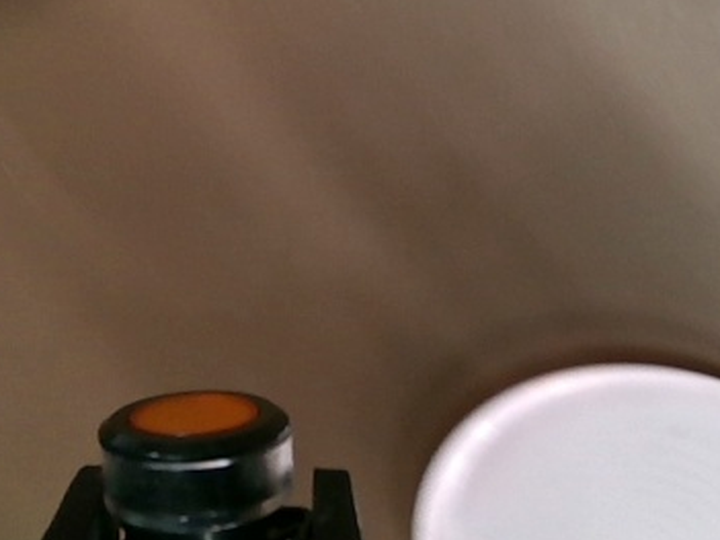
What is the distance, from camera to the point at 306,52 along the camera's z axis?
0.343m

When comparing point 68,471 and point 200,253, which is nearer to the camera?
point 200,253

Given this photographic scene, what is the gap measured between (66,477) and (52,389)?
0.179 ft

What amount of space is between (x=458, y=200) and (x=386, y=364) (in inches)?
3.30

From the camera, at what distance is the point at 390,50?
13.09 inches

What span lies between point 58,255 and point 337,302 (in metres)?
0.156

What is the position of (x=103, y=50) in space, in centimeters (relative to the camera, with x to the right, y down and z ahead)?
(-12.5, -10.7, 37.0)

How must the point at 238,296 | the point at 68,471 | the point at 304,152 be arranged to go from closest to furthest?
the point at 304,152 < the point at 238,296 < the point at 68,471

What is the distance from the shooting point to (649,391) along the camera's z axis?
1.100 feet

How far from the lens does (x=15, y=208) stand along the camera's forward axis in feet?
1.343

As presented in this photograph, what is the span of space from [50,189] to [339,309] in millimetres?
166

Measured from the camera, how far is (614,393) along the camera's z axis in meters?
0.339

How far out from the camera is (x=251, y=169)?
0.365 meters

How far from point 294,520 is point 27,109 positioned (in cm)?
31.9

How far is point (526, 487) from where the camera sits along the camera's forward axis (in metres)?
0.363

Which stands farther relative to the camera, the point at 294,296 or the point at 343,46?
the point at 294,296

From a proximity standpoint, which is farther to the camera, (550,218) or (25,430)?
(25,430)

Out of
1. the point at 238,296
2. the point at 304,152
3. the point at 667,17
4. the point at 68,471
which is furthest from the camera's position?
the point at 68,471

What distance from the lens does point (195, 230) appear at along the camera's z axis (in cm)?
38.1

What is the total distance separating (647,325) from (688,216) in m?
0.046

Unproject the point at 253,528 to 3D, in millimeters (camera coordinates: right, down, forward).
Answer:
(-19, 45, 139)

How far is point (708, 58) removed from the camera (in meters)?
0.301

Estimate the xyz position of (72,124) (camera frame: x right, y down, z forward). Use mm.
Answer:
(-146, -74, 386)
